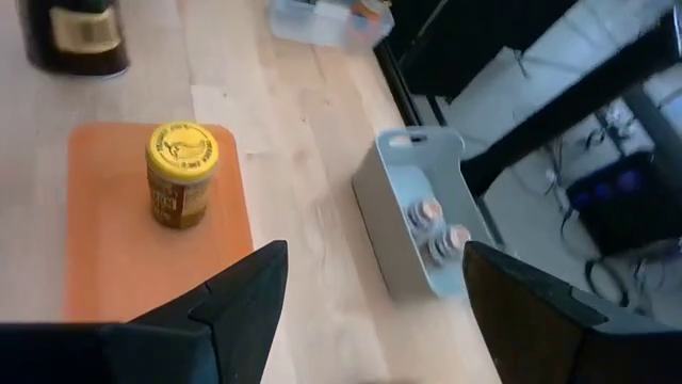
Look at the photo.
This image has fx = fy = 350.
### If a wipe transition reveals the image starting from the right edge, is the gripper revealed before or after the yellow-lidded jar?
before

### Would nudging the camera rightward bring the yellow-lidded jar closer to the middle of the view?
no

